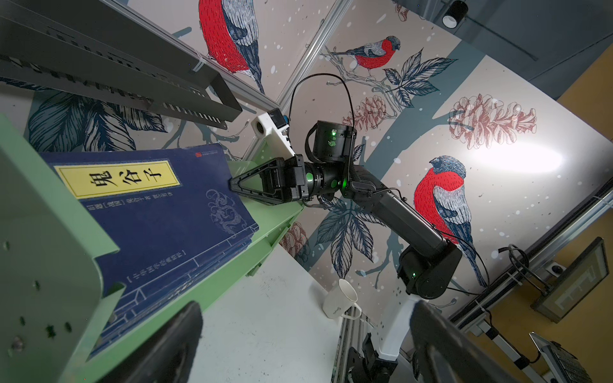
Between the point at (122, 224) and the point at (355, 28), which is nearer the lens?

The point at (122, 224)

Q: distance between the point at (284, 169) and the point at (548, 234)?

89.3 centimetres

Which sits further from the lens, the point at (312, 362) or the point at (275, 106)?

The point at (275, 106)

